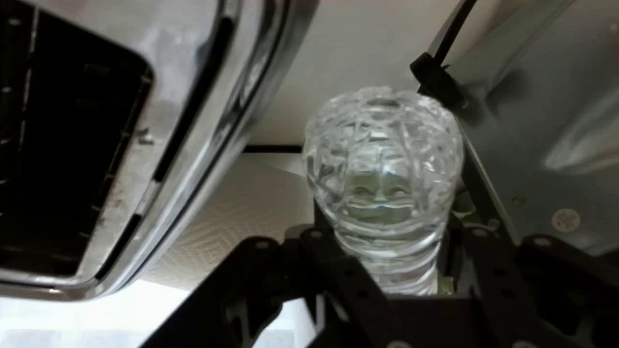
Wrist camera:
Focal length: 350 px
the spot at pixel (291,132) behind the spot at pixel (502,153) (depth)	121 millimetres.
depth reading for the spot at pixel (554,251)	112 millimetres.
estimated depth of the spot at pixel (516,326)	74 millimetres.
farther from camera (the spot at pixel (52,316) vs the spot at pixel (147,231))	The spot at pixel (52,316).
real distance the spot at pixel (516,326) to the spot at pixel (147,231)	122 millimetres.
the spot at pixel (323,88) z-depth	302 millimetres.
